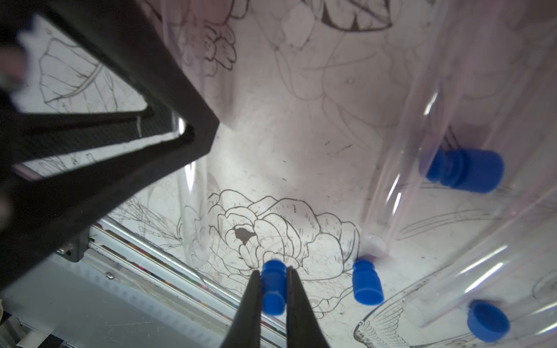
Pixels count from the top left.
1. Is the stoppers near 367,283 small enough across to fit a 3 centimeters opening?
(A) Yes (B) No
(A)
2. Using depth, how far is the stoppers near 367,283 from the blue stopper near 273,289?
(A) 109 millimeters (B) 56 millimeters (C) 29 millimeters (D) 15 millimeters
(B)
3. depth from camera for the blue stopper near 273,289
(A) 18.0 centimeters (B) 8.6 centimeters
(B)
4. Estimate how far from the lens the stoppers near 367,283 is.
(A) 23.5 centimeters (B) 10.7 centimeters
(B)
